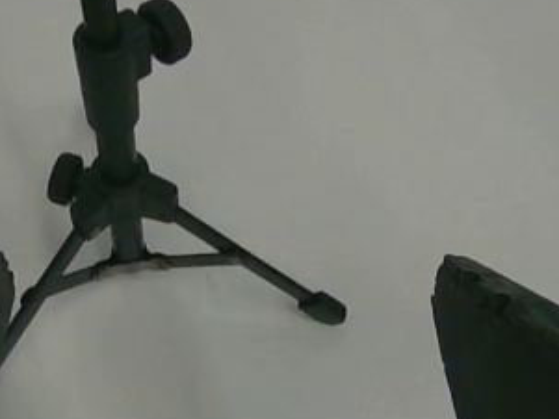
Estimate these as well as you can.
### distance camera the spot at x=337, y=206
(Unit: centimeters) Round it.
Somewhere near 38 cm.

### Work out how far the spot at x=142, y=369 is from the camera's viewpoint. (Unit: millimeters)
The spot at x=142, y=369 sits about 327 mm away.

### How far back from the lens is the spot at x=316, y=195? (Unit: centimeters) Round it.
39 cm.

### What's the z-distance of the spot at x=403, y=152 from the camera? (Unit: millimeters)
That's 408 mm.

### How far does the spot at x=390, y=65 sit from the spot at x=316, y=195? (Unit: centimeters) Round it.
roughly 11 cm

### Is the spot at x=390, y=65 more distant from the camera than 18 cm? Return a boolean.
true

